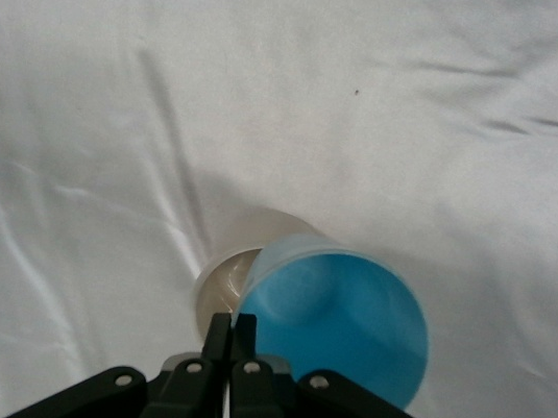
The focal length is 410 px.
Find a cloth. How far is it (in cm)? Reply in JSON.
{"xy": [126, 95], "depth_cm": 29.7}
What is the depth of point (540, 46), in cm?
27.9
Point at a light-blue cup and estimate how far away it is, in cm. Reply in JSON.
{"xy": [333, 311], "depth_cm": 22.7}
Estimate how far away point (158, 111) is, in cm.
29.8
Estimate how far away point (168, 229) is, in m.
0.32
